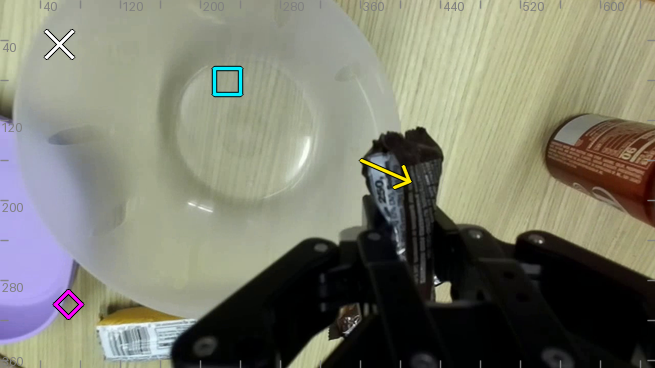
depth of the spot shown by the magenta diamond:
318 millimetres
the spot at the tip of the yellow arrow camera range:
140 millimetres
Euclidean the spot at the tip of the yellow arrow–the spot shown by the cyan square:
181 millimetres
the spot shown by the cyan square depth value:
269 millimetres
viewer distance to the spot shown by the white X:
184 millimetres
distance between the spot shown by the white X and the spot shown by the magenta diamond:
237 millimetres
